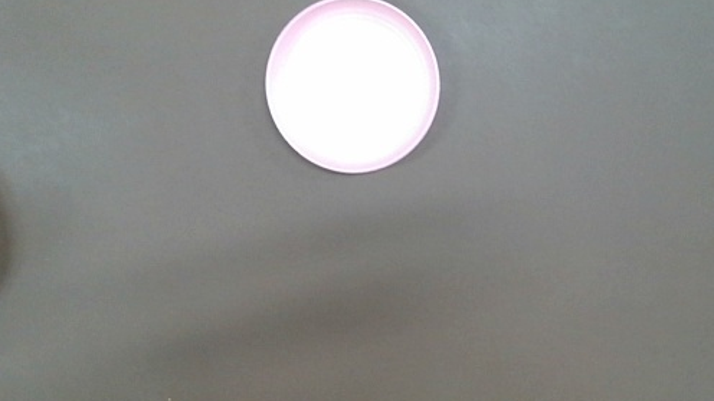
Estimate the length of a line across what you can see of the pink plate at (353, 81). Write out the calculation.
Real span ≈ 19.5 cm
Opposite edges: (267, 84), (438, 84)
Apparent span = 438 - 267 = 171 px
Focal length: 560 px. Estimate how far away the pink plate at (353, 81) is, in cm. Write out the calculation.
Distance = focal length * real span / apparent span = 560 * 19.5 / 171 = 63.9 cm
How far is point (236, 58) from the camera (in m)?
0.65
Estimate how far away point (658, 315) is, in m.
0.70
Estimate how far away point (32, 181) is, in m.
0.69
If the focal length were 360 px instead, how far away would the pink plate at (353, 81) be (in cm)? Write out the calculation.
Distance = focal length * real span / apparent span = 360 * 19.5 / 171 = 41.1 cm
